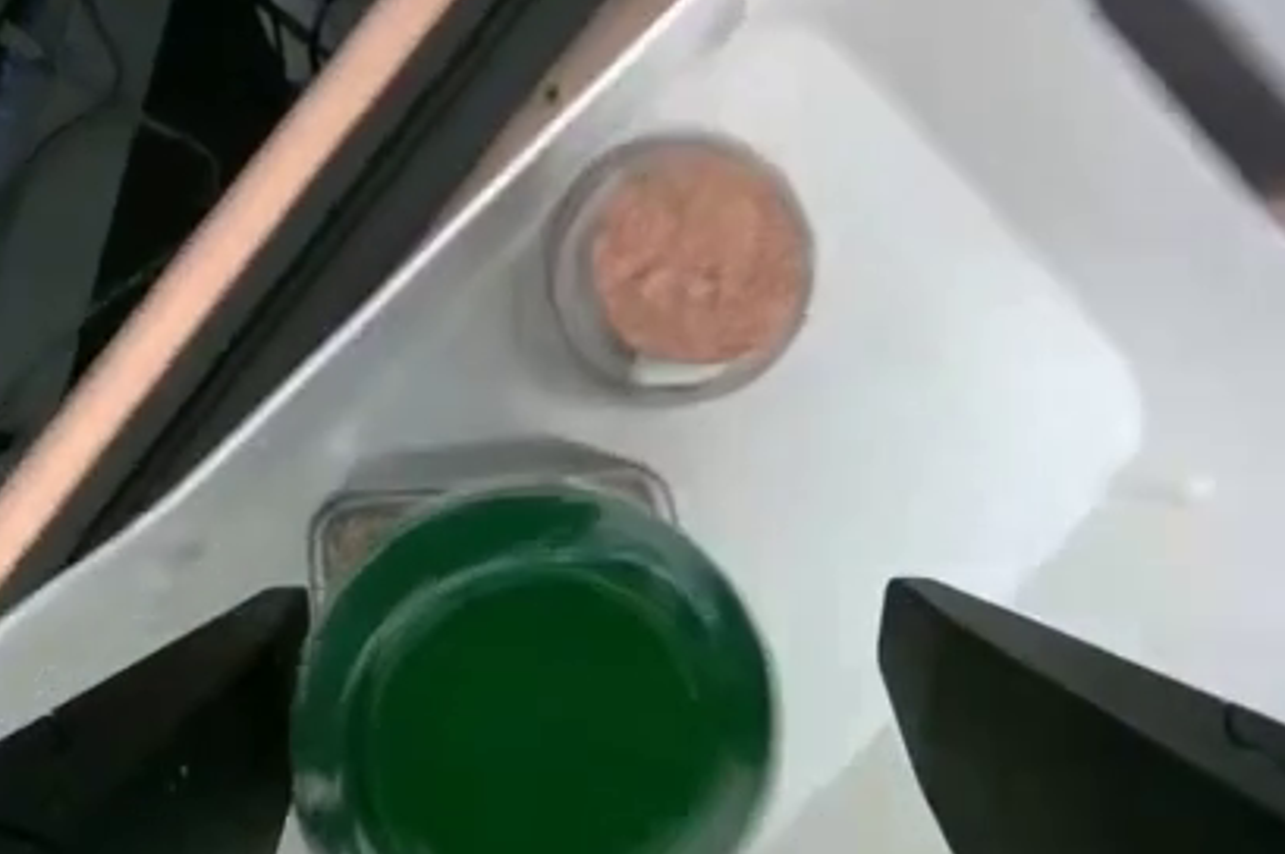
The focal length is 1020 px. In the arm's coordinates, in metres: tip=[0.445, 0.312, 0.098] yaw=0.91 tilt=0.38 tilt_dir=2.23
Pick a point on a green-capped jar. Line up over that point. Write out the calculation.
Green-capped jar: pixel (535, 726)
Going straight down, the gripper lands at: (589, 614)
Error right in the picture ≈ -0.009 m
Error up in the picture ≈ -0.006 m
Picture right, in the arm's axes = (cos(yaw), sin(yaw)) = (cos(0.91), sin(0.91)) = (0.614, 0.790)
Picture up, in the arm's axes = (-sin(yaw), cos(yaw)) = (-0.790, 0.614)
Move = error right * picture right + error up * picture up = -0.009 * (0.614, 0.790) + (-0.006) * (-0.790, 0.614) = (-0.001, -0.011) m
New position = tip + move = (0.445, 0.312) + (-0.001, -0.011) = (0.444, 0.301) m
Distance to move = sqrt((-0.001)^2 + (-0.011)^2) = 0.011 m
Lined up to begin with (within 0.02 m)? 0.011 < 0.02, so yes
